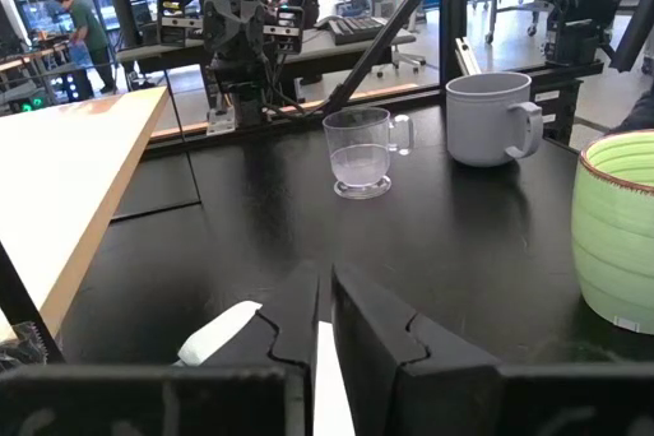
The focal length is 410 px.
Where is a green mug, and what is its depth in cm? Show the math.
Pixel: (621, 284)
Opposite edges: (631, 133), (631, 329)
Size in pixels = 329 − 133 = 196 px
Physical size ≈ 12.1 cm
Distance from the camera = focal length × physical size ÷ size in pixels = 410 × 12.1 ÷ 196 = 25.3 cm
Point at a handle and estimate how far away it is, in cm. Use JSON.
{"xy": [530, 112], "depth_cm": 40.2}
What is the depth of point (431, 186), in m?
0.46
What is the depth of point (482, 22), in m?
4.67
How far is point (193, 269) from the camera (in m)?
0.40
